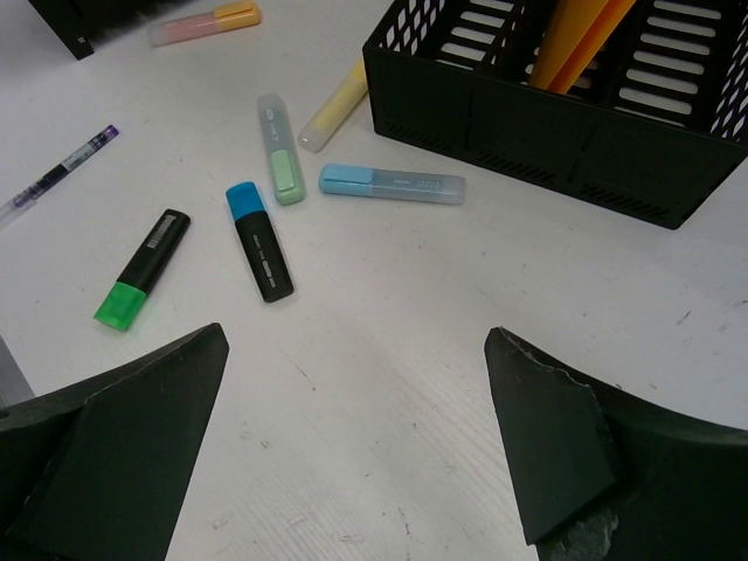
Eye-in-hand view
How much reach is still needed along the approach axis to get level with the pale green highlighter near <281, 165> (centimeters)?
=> around 23.5 centimeters
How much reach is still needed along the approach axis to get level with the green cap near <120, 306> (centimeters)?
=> around 12.1 centimeters
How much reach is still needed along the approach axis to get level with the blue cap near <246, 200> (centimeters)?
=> around 20.4 centimeters
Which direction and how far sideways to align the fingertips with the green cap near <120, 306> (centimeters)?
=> 18.5 centimeters to the left
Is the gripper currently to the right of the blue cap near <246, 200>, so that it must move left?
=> yep
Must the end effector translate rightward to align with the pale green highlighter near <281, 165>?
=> nope
